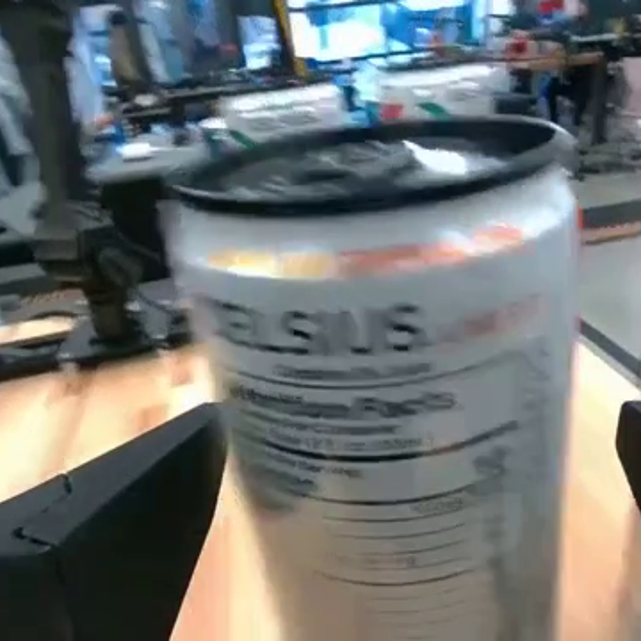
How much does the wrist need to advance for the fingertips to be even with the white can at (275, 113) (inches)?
Around 6.5 inches
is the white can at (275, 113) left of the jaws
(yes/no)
Yes
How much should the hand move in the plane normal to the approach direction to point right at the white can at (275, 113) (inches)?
Left by 2.1 inches, up by 2.1 inches
